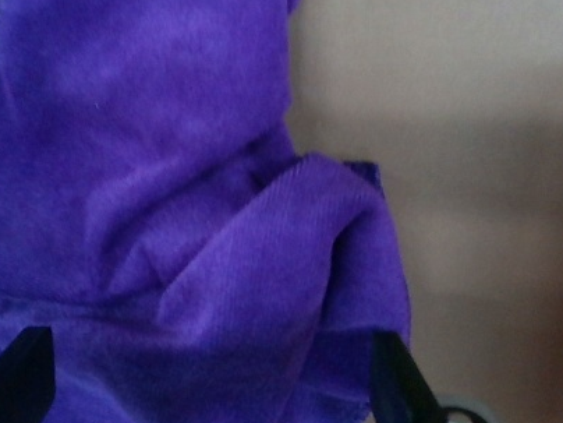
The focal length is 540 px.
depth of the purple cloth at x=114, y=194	16.5 centimetres
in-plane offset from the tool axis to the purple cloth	left 3.1 centimetres, then up 4.4 centimetres
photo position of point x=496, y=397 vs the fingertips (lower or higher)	lower
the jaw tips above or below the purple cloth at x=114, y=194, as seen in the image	below
